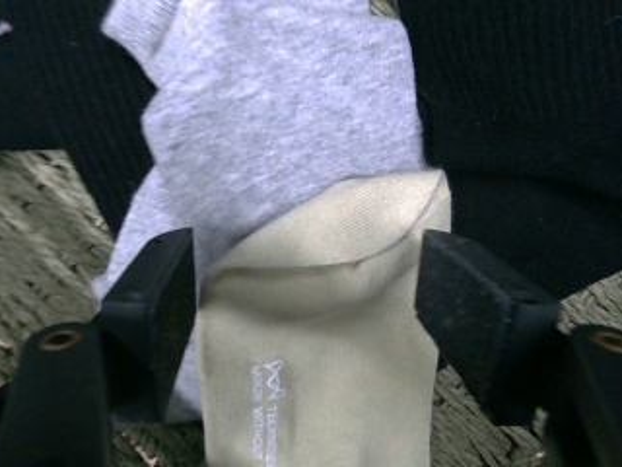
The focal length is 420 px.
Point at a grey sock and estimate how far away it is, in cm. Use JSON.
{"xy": [286, 117], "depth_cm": 11.1}
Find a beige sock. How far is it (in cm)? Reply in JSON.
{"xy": [315, 372], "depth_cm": 12.8}
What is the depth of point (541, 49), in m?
0.114
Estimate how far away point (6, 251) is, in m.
0.147
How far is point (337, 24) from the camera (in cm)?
11.3
